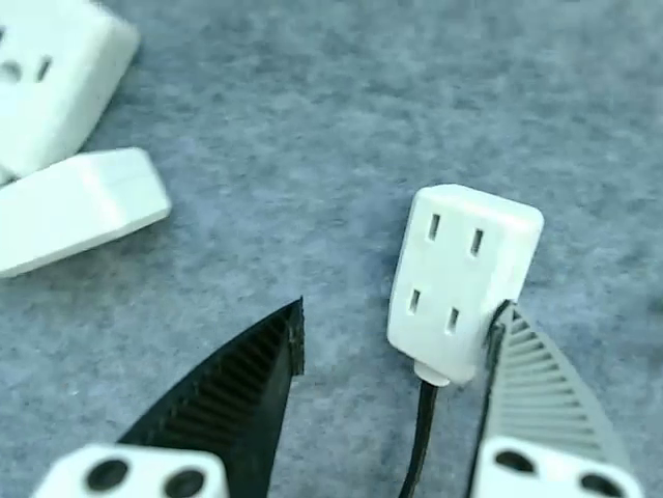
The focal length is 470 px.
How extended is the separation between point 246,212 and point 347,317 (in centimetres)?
4.6

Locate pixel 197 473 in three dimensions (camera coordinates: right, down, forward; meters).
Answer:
(-0.021, 0.035, 0.073)

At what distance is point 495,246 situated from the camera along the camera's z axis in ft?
0.381

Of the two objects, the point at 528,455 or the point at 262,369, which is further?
the point at 262,369

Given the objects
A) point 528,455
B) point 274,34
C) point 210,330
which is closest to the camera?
point 528,455

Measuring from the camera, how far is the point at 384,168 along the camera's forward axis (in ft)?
0.441

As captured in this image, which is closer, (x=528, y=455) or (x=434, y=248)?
(x=528, y=455)

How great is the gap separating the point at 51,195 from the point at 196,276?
49 mm

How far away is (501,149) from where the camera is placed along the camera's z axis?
0.132 metres

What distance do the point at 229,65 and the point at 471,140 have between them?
0.070m

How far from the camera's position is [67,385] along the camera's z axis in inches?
6.25

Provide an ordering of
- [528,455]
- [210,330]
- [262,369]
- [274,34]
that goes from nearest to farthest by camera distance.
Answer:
[528,455], [262,369], [274,34], [210,330]

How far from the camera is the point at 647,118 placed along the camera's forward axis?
130 mm

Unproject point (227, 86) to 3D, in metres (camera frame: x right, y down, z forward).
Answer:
(-0.029, -0.045, 0.129)

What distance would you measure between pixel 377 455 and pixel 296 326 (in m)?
0.074

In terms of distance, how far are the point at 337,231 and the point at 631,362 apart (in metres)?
0.104

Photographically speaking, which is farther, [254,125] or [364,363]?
[364,363]

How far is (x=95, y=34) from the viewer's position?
0.355 ft

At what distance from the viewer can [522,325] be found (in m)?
0.110

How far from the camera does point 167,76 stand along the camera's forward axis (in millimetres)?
128

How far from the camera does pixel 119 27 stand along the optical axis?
0.113 meters

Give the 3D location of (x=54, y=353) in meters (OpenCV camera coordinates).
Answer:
(-0.092, 0.034, 0.155)

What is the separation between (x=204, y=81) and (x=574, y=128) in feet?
0.338
